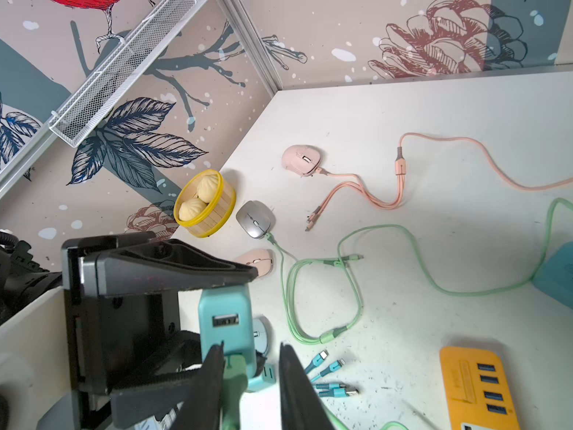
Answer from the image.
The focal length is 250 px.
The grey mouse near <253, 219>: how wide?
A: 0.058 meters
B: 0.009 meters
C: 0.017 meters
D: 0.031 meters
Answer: A: 0.058 meters
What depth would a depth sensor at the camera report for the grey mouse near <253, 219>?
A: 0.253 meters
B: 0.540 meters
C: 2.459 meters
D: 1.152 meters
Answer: B: 0.540 meters
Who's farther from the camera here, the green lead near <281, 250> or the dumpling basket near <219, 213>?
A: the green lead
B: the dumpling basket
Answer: B: the dumpling basket
